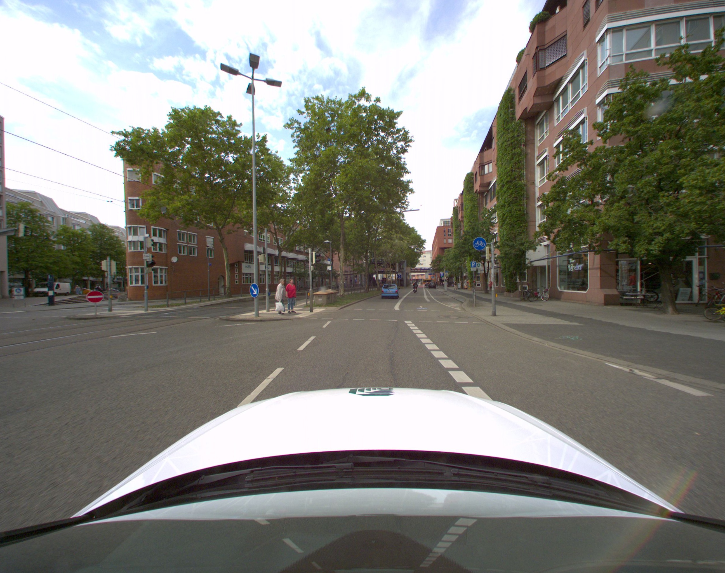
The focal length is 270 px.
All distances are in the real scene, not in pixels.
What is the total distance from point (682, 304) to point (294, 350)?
20.7 meters

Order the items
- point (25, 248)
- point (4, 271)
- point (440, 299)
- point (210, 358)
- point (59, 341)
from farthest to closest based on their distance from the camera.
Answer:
point (25, 248)
point (4, 271)
point (440, 299)
point (59, 341)
point (210, 358)

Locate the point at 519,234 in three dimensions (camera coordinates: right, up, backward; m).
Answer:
(13.34, 4.40, -23.86)

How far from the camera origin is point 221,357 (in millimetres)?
5704

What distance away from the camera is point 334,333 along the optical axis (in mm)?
8256

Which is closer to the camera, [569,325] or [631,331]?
[631,331]

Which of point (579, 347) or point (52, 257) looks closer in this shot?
point (579, 347)

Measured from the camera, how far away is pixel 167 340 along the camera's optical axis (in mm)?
7490

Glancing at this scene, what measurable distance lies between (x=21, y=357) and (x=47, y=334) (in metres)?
4.44

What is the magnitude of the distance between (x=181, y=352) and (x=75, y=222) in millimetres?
83957

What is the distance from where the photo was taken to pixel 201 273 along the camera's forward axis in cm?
4069

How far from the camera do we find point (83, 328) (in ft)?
34.0

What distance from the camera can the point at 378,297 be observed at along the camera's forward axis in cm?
2625

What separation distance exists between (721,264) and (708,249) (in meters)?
0.98

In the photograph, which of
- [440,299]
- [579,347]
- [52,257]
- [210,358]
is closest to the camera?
[210,358]

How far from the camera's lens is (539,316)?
1188 cm

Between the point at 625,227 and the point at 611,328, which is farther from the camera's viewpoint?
the point at 625,227

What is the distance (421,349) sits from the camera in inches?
246

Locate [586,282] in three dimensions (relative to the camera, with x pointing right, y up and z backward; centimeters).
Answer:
(1497, 14, -1857)

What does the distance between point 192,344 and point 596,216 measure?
16028mm

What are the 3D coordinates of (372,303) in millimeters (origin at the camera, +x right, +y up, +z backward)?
(343, -1337, -19698)

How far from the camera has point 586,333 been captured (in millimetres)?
7993

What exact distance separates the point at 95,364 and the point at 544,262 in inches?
1031
